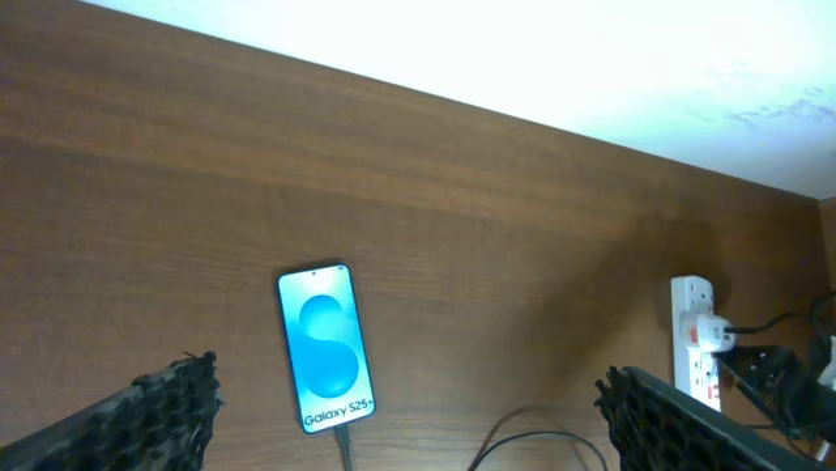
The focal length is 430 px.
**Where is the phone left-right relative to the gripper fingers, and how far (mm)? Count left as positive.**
94

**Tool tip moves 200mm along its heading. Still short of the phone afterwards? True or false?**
true

